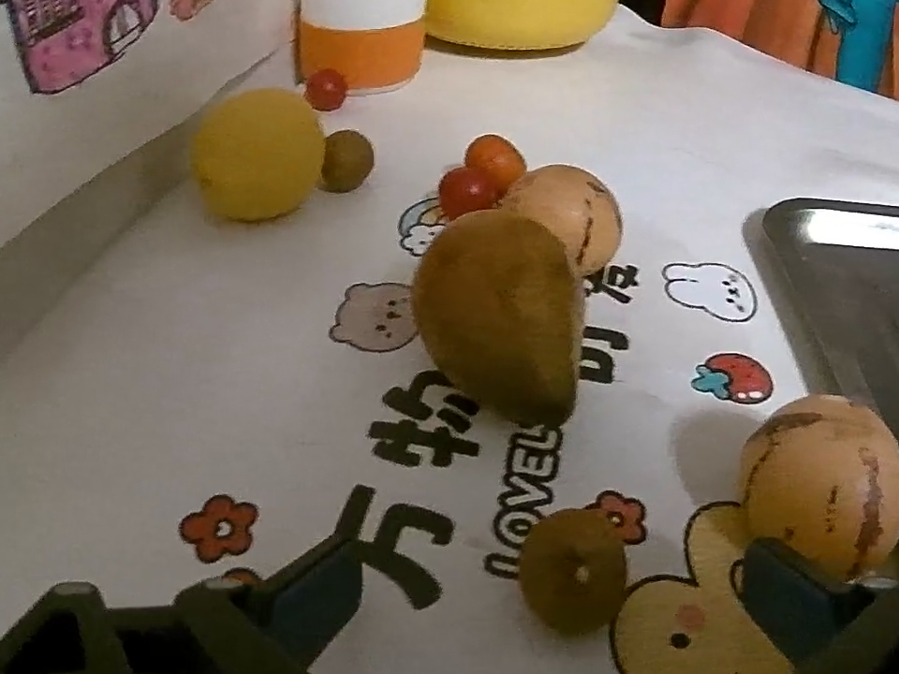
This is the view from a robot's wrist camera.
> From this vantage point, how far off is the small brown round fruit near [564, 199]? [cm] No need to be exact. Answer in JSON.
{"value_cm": 25}
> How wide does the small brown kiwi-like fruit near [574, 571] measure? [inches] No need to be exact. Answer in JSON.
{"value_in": 1}
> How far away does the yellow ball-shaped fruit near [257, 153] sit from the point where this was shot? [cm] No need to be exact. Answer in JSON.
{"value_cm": 25}
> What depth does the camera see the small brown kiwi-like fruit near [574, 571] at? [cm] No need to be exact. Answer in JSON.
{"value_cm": 15}
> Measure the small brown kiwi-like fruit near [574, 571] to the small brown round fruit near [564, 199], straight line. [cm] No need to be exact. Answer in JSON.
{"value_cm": 15}
